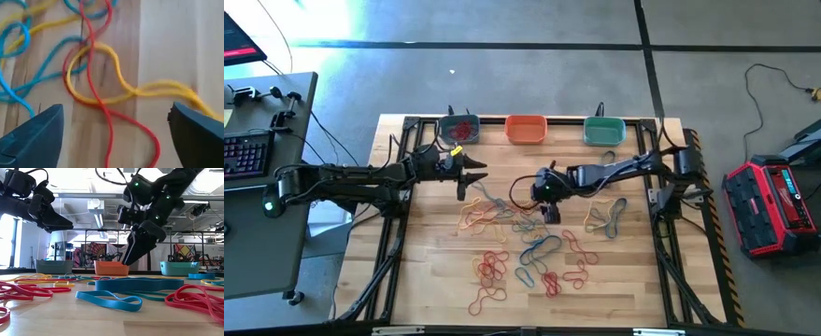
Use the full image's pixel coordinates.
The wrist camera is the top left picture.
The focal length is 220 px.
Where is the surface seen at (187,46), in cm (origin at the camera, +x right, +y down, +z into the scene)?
(5.6, -2.8, 16.5)

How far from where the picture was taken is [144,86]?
155mm

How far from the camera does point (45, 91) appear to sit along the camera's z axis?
0.484ft

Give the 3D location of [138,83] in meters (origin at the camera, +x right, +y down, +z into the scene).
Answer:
(0.018, -0.001, 0.156)

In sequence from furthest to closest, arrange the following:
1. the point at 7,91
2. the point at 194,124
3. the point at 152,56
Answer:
1. the point at 152,56
2. the point at 7,91
3. the point at 194,124

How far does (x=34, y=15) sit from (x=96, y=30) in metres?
0.046

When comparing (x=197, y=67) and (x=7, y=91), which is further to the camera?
(x=197, y=67)

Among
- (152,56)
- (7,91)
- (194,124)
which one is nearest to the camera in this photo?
(194,124)

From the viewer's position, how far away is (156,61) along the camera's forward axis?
16.0 cm

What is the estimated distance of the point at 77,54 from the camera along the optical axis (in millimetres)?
153

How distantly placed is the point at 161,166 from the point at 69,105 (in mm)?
73

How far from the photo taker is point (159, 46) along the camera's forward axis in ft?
0.533

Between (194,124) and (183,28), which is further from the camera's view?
(183,28)

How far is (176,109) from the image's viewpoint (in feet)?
0.323

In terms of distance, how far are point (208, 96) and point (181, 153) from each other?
0.080 metres

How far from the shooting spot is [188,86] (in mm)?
160

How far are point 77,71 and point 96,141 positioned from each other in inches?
1.93

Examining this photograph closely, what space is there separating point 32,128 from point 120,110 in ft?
0.279

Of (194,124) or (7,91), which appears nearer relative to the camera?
(194,124)

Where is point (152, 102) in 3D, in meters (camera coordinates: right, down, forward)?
(0.028, 0.013, 0.155)

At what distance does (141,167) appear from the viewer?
0.147 meters

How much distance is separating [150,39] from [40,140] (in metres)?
0.118

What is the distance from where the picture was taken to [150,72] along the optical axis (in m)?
0.158
